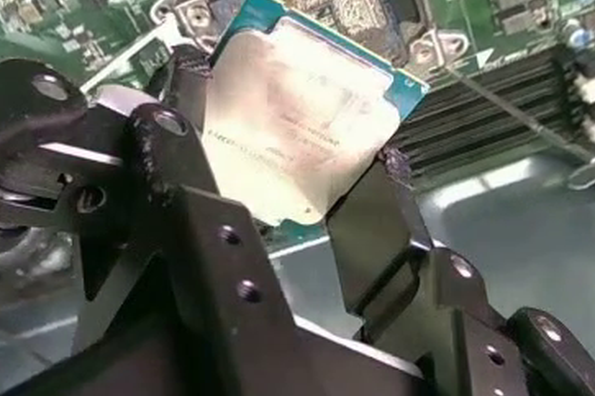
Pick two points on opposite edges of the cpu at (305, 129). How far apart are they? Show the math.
Actual size ≈ 4.2 cm
Edges: (210, 74), (367, 165)
Size in pixels = √((367 − 210)² + (165 − 74)²) = 181 px
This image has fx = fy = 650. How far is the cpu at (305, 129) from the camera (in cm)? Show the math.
Depth = focal length × actual size / size in pixels = 650 × 4.2 / 181 = 15.1 cm
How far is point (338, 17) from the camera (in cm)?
23.4
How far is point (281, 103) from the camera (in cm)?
14.1
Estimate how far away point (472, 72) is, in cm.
25.0
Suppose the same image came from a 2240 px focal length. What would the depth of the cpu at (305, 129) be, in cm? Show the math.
Depth = focal length × actual size / size in pixels = 2240 × 4.2 / 181 = 52.0 cm
